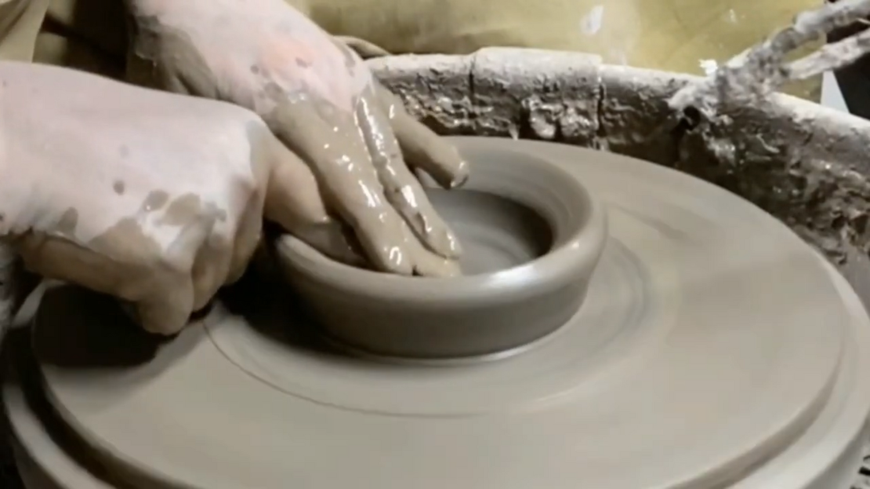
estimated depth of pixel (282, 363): 71.5 centimetres.
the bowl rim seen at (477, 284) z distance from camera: 68.7 centimetres.
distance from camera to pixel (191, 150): 68.8 centimetres.
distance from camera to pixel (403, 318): 69.4 centimetres.
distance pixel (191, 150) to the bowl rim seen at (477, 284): 14.2 centimetres.
